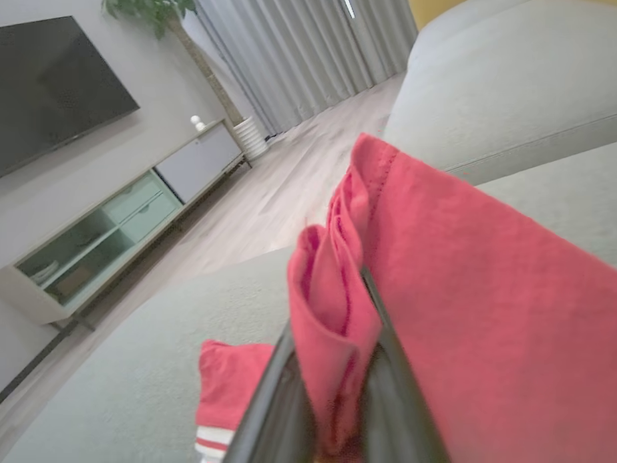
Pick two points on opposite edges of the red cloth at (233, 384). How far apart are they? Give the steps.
Real size ≈ 5.1 cm
Endpoints: (230, 429), (236, 346)
Apparent size = √((236 - 230)² + (429 - 346)²) = 83 px
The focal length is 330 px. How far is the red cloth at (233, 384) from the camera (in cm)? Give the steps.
Distance = focal length × real size / apparent size = 330 × 5.1 / 83 = 20.3 cm
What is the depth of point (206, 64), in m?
2.985
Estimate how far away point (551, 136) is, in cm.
41.4
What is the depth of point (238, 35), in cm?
338.2
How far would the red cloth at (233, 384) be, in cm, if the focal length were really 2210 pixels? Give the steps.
Distance = focal length × real size / apparent size = 2210 × 5.1 / 83 = 135.8 cm
